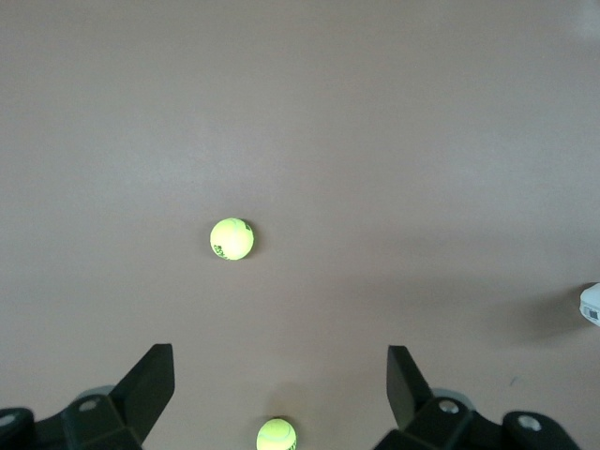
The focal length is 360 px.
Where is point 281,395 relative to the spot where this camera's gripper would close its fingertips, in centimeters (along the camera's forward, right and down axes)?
(48.1, -2.8, 23.4)

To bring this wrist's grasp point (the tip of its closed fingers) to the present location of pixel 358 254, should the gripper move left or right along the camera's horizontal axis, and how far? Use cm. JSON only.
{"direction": "right", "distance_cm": 10.5}

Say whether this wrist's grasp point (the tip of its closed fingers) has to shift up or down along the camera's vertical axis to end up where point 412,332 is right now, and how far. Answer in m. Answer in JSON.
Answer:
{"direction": "down", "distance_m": 0.117}

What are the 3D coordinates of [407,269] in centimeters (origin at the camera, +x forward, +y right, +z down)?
(61.8, 17.7, 6.9)

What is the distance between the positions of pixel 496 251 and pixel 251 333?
0.44 m

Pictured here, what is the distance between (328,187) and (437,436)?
53.1 cm

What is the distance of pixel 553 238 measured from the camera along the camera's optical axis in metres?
0.61

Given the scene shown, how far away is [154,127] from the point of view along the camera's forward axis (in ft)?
1.99

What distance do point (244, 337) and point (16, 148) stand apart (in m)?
0.51

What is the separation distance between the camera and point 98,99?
604mm

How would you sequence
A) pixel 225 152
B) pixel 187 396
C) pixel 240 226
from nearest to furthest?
pixel 240 226 < pixel 225 152 < pixel 187 396

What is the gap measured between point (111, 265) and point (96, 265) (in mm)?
27

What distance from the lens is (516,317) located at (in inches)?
24.42

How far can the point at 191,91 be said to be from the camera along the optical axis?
0.60 m

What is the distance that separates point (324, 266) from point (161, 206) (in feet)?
0.97

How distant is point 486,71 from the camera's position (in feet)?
1.92

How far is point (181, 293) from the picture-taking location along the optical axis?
632 mm

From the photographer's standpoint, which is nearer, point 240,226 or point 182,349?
point 240,226

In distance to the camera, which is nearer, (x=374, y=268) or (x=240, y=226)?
(x=240, y=226)

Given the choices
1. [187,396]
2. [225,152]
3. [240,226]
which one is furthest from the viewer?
[187,396]

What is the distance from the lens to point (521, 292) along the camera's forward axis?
616 mm

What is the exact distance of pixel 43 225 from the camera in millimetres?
626

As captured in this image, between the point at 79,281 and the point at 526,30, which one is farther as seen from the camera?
the point at 79,281

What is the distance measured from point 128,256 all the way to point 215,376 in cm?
26.0

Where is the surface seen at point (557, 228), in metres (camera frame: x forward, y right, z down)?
(0.605, 0.427, -0.001)

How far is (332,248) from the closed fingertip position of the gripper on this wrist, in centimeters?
45.8

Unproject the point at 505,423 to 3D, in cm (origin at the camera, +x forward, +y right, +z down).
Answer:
(9.9, 5.6, 5.4)
